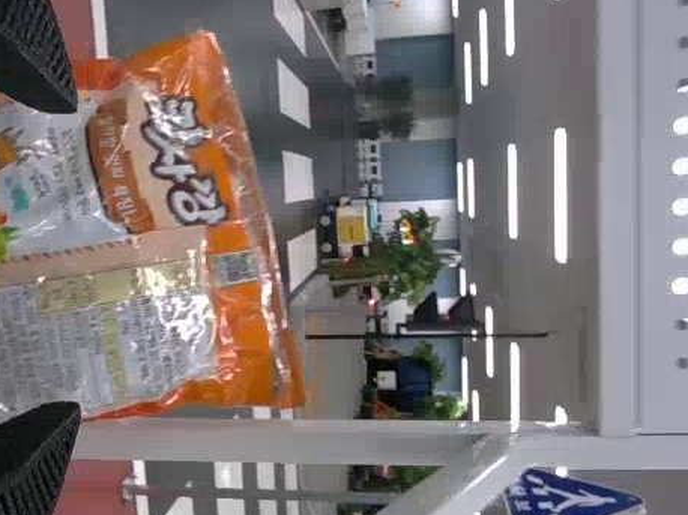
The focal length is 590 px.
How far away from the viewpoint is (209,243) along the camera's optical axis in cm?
23.7

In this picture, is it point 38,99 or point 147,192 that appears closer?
point 38,99

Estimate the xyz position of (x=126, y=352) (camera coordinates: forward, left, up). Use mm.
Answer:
(223, 83, -36)

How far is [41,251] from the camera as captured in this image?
0.211m

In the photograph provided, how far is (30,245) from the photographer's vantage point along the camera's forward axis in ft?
0.687

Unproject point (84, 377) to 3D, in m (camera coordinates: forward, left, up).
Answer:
(0.219, 0.098, -0.046)

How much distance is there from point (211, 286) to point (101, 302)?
0.042 meters

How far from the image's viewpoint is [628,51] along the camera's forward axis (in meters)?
0.239

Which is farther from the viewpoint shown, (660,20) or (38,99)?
(660,20)

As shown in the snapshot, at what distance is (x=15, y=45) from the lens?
124 millimetres

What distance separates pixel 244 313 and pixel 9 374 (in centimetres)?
9.0

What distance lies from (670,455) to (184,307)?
0.212 m

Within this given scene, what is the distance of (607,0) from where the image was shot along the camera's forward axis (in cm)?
23.8

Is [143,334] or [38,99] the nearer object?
[38,99]

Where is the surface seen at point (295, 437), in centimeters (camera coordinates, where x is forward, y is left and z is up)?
(26.8, 2.2, -8.2)

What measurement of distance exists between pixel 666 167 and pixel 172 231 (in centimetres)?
19.9

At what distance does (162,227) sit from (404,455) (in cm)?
14.6

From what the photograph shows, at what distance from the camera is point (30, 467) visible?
0.120 m

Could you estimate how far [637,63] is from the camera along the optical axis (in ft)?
0.785

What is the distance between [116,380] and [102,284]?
0.038 meters

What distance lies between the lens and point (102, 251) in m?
0.219
